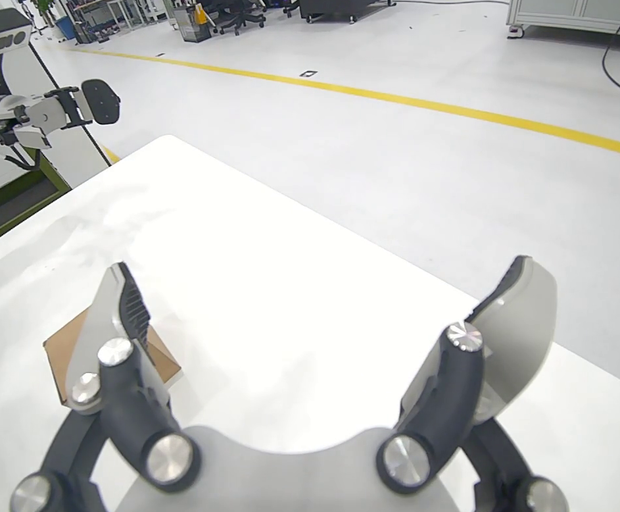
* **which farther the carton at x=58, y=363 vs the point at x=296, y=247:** The point at x=296, y=247
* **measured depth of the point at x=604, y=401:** 248 millimeters
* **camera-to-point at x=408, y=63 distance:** 2050 millimeters
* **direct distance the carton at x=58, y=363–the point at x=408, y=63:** 2450 millimeters
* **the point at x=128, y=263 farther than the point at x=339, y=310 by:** 111 millimeters
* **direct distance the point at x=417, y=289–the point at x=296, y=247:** 163 millimeters
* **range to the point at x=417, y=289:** 349 millimeters
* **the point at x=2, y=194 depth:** 959 millimeters
